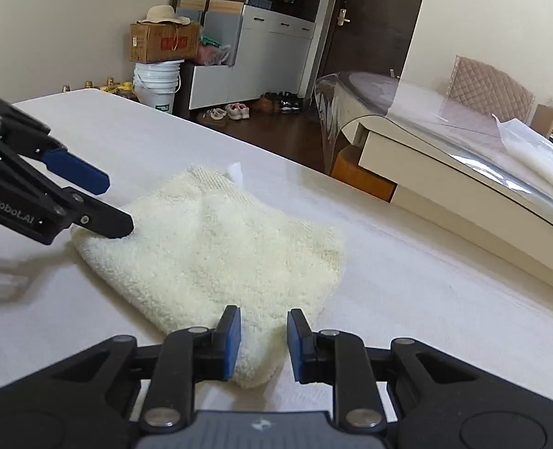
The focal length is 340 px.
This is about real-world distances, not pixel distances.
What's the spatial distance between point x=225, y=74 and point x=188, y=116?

0.43 m.

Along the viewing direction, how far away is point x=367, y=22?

2.84 m.

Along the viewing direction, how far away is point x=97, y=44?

1.61 m.

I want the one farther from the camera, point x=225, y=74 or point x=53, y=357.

Point x=225, y=74.

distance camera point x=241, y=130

2.37 m.

